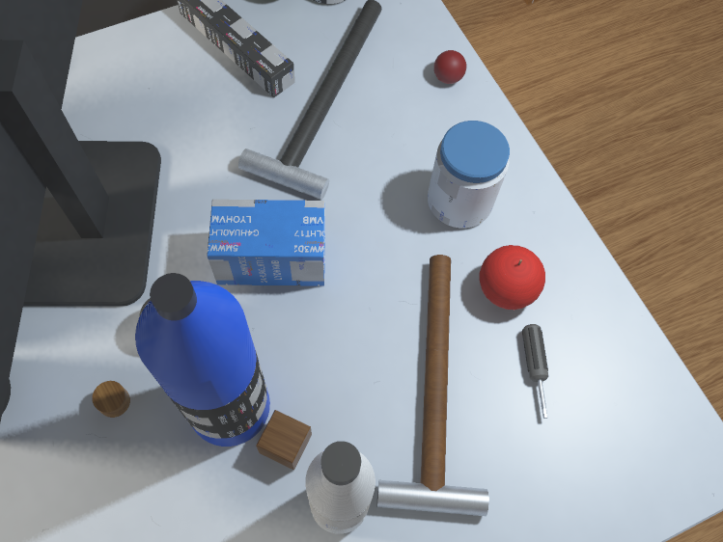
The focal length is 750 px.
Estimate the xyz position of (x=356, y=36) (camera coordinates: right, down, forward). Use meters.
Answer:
(-0.006, -0.311, 0.988)

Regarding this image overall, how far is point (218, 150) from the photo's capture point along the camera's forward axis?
0.937m

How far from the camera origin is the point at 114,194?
89.4cm

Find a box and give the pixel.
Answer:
(236, 39)

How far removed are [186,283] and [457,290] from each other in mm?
416

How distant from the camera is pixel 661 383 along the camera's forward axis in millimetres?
827

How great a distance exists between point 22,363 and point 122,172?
0.254 meters

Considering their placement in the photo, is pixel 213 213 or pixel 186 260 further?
pixel 186 260

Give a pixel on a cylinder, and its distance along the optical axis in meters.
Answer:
[111, 398], 0.777 meters

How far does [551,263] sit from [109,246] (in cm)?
51.9

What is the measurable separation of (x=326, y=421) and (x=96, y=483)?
245 millimetres

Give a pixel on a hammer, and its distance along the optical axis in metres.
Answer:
[314,117], 0.932 metres

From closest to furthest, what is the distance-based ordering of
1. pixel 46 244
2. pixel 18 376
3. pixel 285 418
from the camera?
pixel 285 418
pixel 18 376
pixel 46 244

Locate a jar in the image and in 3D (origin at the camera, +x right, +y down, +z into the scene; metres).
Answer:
(468, 174), at (0.114, -0.104, 0.797)

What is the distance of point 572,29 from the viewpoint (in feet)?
7.445

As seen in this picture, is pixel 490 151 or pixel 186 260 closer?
pixel 490 151

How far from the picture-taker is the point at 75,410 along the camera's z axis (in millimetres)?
794

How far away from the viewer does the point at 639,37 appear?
2264 millimetres

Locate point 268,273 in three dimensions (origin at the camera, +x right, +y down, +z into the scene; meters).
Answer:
(-0.103, 0.003, 0.831)

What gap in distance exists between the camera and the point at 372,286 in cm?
86.5

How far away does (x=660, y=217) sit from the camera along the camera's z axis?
6.570 ft
